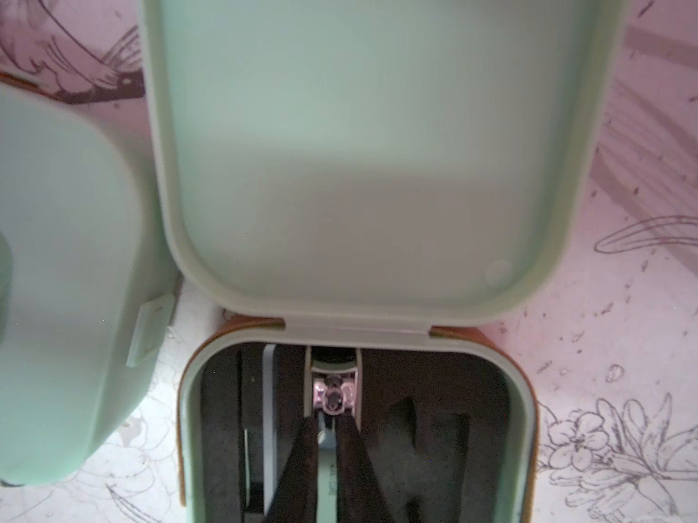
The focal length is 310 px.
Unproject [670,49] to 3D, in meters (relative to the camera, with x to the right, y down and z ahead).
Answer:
(0.095, -0.059, 0.100)

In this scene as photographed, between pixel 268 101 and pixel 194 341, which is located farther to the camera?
pixel 194 341

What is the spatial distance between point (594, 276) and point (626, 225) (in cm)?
1.8

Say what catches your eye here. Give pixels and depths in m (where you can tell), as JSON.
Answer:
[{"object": "open case", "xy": [359, 153]}, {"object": "nail clipper", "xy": [333, 392], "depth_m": 0.098}, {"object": "black foam insert", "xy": [418, 443], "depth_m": 0.106}]

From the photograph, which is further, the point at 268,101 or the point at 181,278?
the point at 181,278

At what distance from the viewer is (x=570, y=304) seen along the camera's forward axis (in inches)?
4.42

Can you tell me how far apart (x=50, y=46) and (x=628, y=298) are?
0.677 ft

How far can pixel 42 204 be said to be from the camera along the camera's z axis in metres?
0.076

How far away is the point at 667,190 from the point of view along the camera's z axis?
107 mm

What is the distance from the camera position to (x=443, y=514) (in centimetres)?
11.1

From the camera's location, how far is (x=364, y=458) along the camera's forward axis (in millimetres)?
77

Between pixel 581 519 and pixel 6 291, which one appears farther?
pixel 581 519

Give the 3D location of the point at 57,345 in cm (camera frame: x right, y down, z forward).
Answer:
(-8.3, 2.2, 8.3)

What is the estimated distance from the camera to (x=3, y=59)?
9.4 centimetres

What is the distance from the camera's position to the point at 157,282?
0.301 ft

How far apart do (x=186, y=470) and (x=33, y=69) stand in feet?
0.437

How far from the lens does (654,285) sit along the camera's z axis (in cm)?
11.2

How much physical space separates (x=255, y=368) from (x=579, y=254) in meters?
0.111
